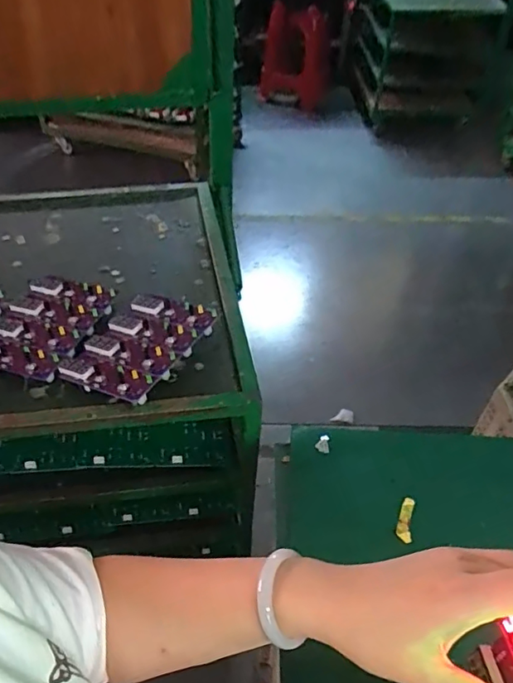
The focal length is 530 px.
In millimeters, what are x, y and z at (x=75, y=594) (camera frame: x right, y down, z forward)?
(-123, 170, 317)

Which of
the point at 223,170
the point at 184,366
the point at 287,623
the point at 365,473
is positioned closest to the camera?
the point at 287,623

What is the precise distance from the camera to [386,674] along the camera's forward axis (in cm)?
25.4

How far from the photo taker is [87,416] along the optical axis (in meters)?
0.578

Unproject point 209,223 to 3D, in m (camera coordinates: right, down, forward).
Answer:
(-0.085, -0.173, 0.962)

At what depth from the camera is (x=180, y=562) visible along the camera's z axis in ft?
1.180

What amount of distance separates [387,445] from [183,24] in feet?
3.099

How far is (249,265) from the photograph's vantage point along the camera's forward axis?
7.891 ft

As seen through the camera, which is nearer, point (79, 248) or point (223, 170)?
point (79, 248)

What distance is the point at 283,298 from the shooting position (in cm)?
223.6

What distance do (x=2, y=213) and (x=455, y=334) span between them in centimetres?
163.3

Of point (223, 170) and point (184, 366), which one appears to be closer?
point (184, 366)

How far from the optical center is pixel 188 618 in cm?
31.8

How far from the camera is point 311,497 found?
583mm

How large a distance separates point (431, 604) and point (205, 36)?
88.0cm

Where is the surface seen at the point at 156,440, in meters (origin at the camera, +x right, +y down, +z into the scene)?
(-0.142, 0.144, 0.721)

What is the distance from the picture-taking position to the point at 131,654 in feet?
1.055

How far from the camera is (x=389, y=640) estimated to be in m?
0.252

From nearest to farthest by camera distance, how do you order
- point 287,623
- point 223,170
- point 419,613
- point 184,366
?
point 419,613 → point 287,623 → point 184,366 → point 223,170

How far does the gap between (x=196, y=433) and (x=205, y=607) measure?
415 mm

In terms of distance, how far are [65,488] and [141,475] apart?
100mm

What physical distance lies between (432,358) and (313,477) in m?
1.530
